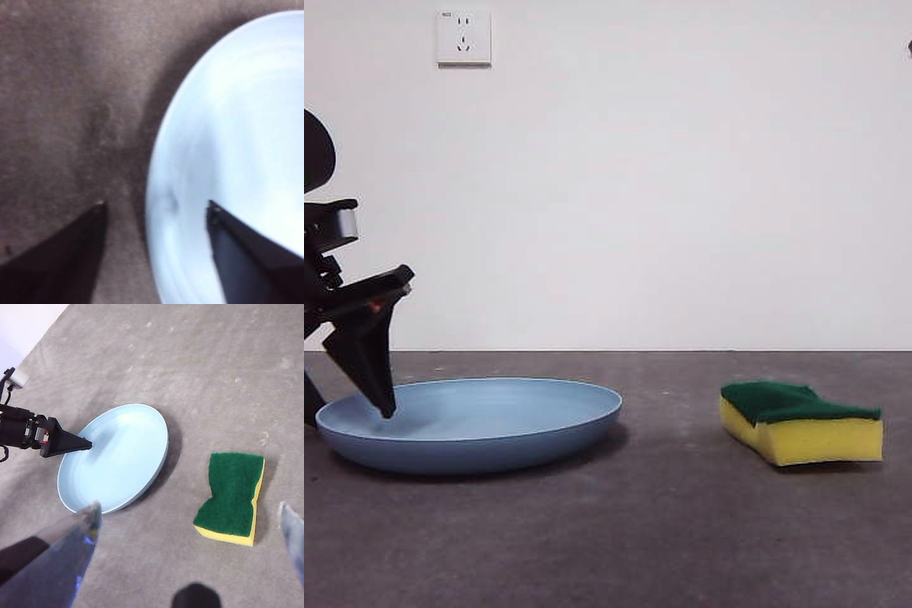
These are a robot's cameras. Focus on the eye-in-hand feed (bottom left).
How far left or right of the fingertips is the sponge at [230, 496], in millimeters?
right: 44 millimetres
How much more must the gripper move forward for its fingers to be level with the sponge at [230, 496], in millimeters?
168 millimetres
